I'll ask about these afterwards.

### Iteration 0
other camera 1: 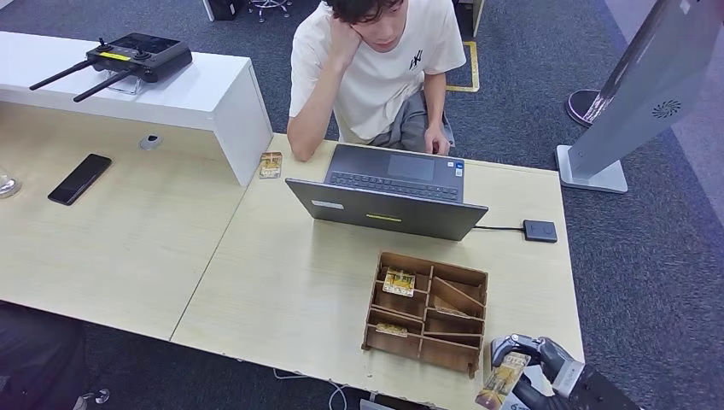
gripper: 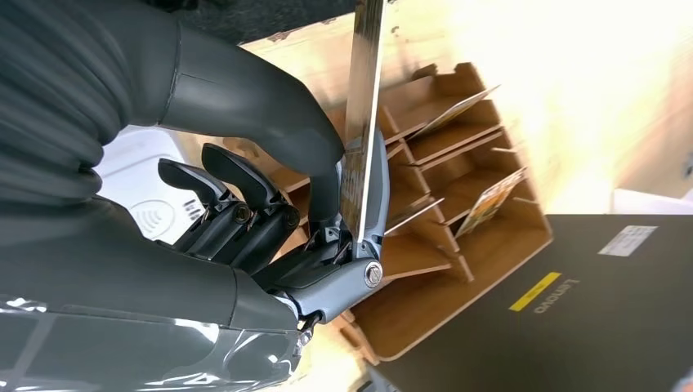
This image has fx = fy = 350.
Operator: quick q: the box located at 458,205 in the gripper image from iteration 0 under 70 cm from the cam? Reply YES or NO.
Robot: YES

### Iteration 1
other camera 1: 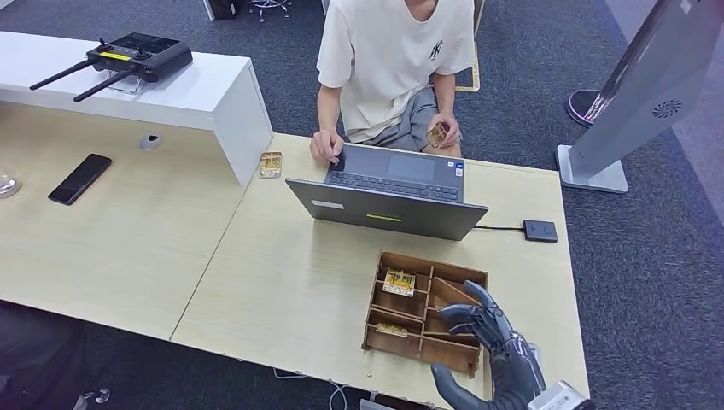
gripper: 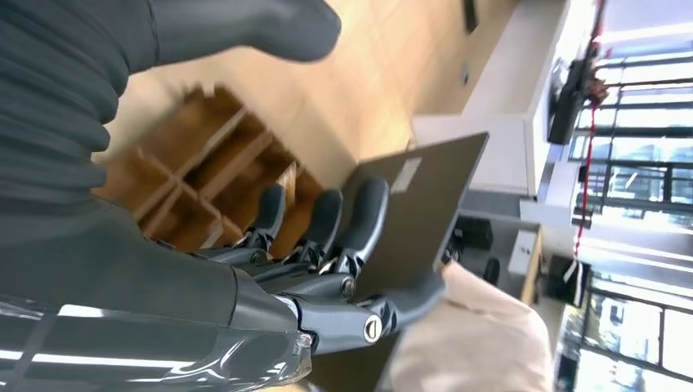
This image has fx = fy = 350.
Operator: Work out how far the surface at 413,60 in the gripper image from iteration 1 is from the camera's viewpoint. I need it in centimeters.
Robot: It's about 77.2 cm away.
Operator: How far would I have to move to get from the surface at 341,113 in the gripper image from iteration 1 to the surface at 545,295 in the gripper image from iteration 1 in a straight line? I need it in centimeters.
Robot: Somewhere around 308.3 cm.
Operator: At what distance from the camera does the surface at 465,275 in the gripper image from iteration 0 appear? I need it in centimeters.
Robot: About 28.3 cm.
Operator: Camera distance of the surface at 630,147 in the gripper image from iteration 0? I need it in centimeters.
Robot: 64.6 cm, roughly.
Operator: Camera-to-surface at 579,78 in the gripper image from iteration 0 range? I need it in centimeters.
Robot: 51.4 cm.
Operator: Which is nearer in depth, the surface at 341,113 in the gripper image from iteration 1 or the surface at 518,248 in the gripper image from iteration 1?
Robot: I'd say the surface at 341,113 in the gripper image from iteration 1.
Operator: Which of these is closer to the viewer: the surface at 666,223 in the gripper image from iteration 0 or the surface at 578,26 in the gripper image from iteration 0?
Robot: The surface at 666,223 in the gripper image from iteration 0.
